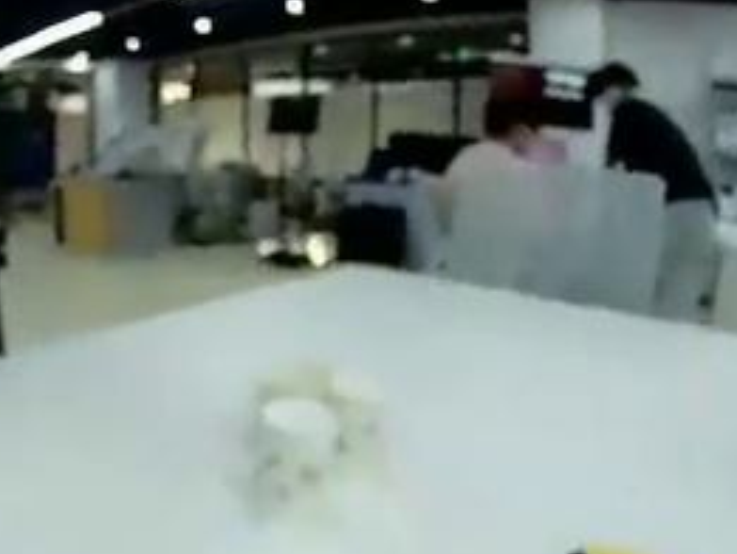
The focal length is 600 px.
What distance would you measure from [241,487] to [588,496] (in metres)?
0.294

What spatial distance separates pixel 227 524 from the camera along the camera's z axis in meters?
0.399

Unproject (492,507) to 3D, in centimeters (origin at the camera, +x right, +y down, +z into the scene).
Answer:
(10.7, 17.9, 44.9)

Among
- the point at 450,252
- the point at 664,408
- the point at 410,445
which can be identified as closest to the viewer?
the point at 410,445

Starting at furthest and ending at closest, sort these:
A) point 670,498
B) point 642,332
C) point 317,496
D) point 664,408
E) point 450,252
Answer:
point 450,252
point 642,332
point 664,408
point 670,498
point 317,496

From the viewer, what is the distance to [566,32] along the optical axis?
487.9 centimetres

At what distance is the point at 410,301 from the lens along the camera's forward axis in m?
1.097

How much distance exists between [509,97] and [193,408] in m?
2.710

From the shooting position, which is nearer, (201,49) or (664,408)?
(664,408)

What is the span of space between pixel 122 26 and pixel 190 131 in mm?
1313

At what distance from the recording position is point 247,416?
0.584 m

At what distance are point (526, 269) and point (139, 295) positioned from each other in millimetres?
3443

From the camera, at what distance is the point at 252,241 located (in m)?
5.802

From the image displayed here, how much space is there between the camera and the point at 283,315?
3.127 feet

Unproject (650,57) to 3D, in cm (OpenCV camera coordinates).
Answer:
(253.2, -181.6, 452.3)

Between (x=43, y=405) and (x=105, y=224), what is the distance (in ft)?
16.398

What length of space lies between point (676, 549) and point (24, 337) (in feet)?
11.269

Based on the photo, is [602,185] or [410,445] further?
[602,185]

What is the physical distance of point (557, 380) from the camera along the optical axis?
0.732m

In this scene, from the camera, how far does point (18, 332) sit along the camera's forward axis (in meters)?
3.084

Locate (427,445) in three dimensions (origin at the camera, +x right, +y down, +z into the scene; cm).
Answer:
(6.0, 15.5, 55.0)

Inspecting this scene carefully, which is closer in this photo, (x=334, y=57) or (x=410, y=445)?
(x=410, y=445)

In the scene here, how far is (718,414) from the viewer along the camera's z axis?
0.628 m
